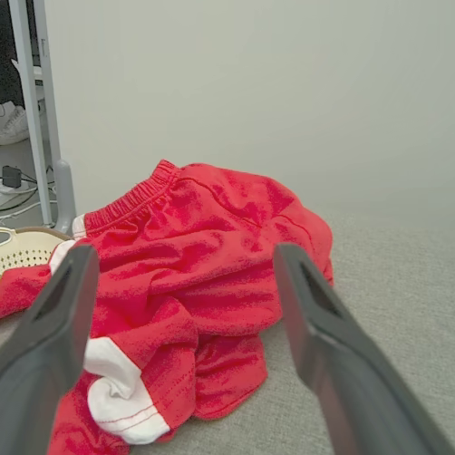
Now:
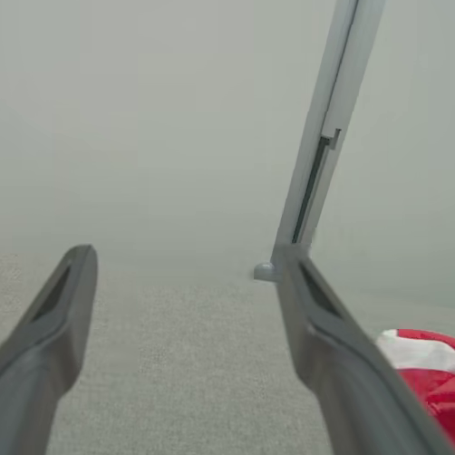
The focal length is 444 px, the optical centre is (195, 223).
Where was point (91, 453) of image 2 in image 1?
out of view
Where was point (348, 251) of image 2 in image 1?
out of view
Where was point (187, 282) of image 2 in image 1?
out of view
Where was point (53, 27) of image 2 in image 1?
[322, 3]
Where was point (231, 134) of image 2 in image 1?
out of view
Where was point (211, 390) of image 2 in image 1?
out of view
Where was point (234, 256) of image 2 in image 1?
out of view
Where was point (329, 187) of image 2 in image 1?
out of view
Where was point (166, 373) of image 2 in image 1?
out of view
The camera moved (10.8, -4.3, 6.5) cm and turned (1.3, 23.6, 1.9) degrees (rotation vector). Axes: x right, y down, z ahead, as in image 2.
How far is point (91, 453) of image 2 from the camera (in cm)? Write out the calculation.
Match in image 1: out of view, so can't triangulate
Depth by eye ≈ 25.1 cm
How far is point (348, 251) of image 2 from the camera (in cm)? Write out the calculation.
Match in image 1: out of view, so can't triangulate
Depth by eye ≈ 80.9 cm
